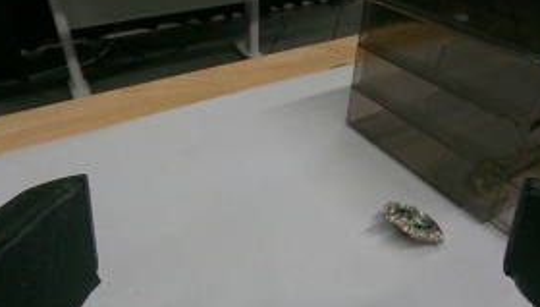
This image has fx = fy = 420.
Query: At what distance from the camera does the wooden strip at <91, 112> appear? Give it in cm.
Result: Approximately 38.6 cm
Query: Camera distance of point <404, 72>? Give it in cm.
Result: Approximately 28.0 cm
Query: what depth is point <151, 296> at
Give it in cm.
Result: Approximately 21.4 cm
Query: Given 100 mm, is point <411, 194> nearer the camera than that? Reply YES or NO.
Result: NO
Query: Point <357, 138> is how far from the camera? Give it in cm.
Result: Approximately 33.1 cm
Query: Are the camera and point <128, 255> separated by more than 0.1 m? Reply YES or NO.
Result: YES
